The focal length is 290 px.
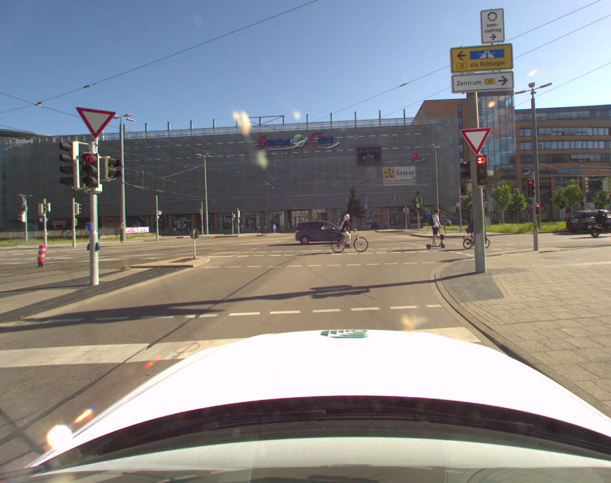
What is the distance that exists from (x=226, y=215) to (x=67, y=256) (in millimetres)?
51686

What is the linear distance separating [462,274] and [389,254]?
190 inches

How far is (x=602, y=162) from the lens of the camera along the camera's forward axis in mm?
58290

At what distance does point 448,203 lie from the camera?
59.7 meters

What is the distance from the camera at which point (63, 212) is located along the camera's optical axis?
239 ft

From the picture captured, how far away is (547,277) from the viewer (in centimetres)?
619

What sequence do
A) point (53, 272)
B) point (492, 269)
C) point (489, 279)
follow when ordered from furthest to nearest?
point (53, 272), point (492, 269), point (489, 279)

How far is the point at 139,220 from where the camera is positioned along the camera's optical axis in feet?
232

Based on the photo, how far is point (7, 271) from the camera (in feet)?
37.5

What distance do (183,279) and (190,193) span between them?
6455 centimetres

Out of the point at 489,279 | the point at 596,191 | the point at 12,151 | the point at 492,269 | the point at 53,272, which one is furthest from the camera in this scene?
the point at 12,151

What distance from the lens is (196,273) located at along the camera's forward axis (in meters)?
9.10

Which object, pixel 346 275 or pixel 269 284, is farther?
pixel 346 275

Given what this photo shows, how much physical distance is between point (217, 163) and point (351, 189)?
3138 cm

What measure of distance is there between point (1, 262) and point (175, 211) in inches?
2227

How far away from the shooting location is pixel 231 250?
53.7 feet

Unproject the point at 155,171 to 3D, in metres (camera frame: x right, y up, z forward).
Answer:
(-33.20, 15.64, 68.59)

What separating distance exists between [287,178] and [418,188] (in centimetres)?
2848

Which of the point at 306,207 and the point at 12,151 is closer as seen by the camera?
the point at 306,207

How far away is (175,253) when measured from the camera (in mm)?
15803

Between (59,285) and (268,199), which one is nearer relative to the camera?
(59,285)

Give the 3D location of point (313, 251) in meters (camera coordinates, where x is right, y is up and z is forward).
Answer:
(0.48, -0.45, 14.81)

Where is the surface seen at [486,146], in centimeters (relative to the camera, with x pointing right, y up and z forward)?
(493, 254, 716)
